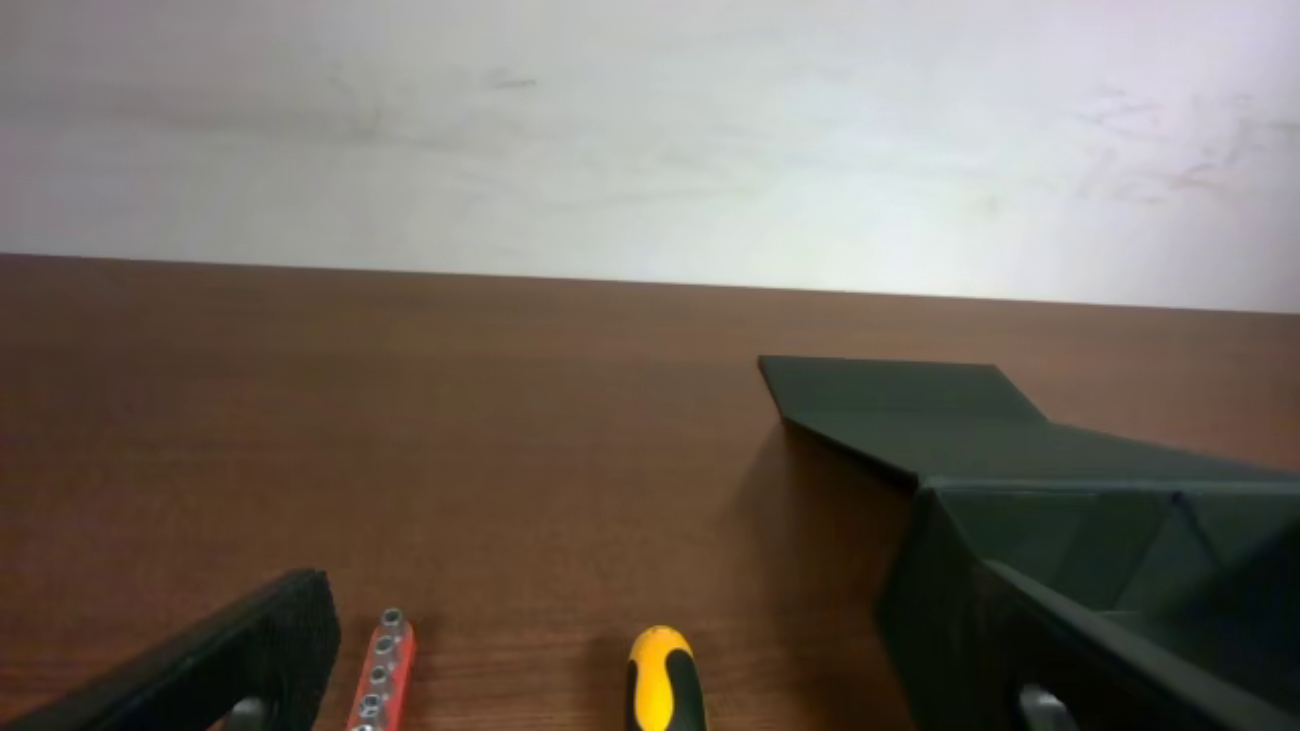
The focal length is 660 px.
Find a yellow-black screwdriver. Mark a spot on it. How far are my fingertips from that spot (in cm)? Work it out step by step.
Where the fingertips would meet: pixel (646, 600), depth ~ 9.5 cm
Yellow-black screwdriver: pixel (665, 691), depth ~ 23.5 cm
Ahead = object depth - fingertip depth = 23.5 - 9.5 = 14.0 cm
Right of the fingertips ~ 0.5 cm
Down from the fingertips ~ 8.2 cm
Total distance = sqrt(ahead**2 + right**2 + down**2) = sqrt(14.0**2 + 0.5**2 + 8.2**2) = 16.2 cm
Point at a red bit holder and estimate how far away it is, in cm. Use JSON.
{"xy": [386, 673], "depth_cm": 24.8}
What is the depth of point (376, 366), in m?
0.463
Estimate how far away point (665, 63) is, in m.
0.543
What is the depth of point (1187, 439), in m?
0.485
